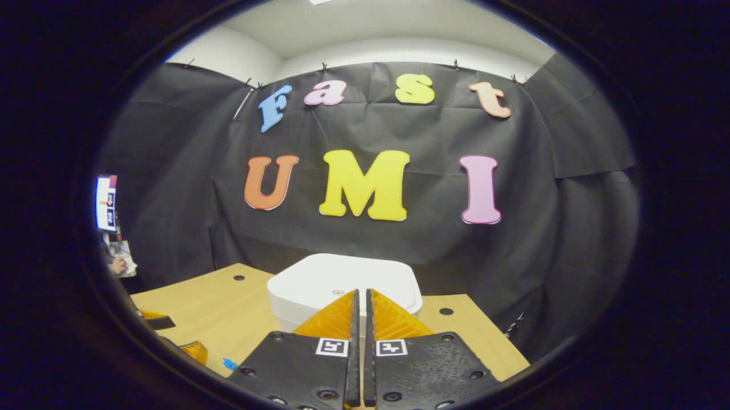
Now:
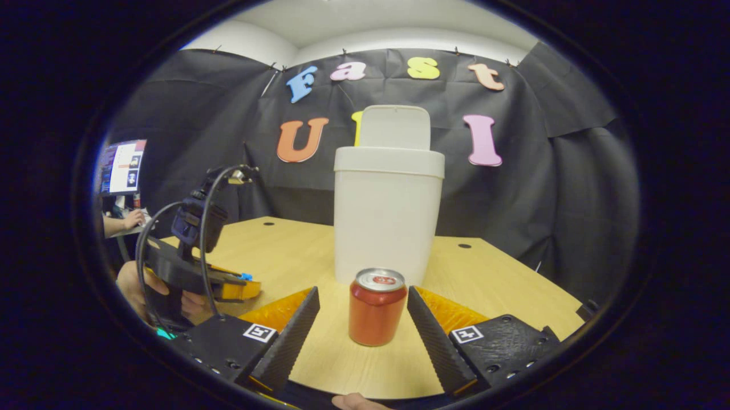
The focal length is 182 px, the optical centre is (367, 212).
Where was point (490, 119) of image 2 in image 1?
[493, 161]
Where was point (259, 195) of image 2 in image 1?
[230, 240]
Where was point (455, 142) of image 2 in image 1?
[448, 193]
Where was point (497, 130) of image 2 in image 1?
[499, 174]
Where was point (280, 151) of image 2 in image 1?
[247, 194]
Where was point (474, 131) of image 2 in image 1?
[472, 178]
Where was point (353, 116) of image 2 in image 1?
[325, 156]
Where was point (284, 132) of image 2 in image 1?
[251, 170]
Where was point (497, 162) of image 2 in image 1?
[495, 218]
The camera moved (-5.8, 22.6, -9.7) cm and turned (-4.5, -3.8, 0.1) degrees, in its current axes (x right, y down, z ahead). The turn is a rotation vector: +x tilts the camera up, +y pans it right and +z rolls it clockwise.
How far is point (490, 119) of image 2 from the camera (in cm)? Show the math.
Same point in image 1: (493, 161)
Lens distortion: too large to triangulate
Estimated depth ≈ 60.5 cm
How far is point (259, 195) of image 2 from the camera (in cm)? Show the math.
Same point in image 1: (230, 240)
Lens distortion: too large to triangulate
Estimated depth ≈ 94.5 cm
